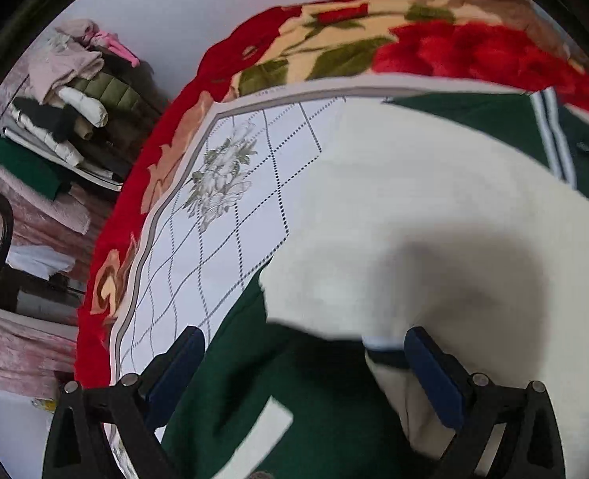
<question>For this image, determine the depth of the green shell near [285, 400]. Measure in millimeters.</question>
<answer>Approximately 144 mm.</answer>
<question>So how far away from us is the white patterned sheet near [230, 185] in this picture, in millimeters?</question>
<answer>Approximately 286 mm.</answer>
<question>What is the distance between the camera and the surface at [183, 244], in millimeters?</question>
<answer>Approximately 284 mm.</answer>
<question>The surface at [162, 191] is it farther from camera than the surface at [177, 120]? Return a boolean.</question>
<answer>False</answer>
<question>I'm trying to figure out if the surface at [218, 242] or the surface at [147, 255] is closer to the camera. Which?</question>
<answer>The surface at [218, 242].</answer>
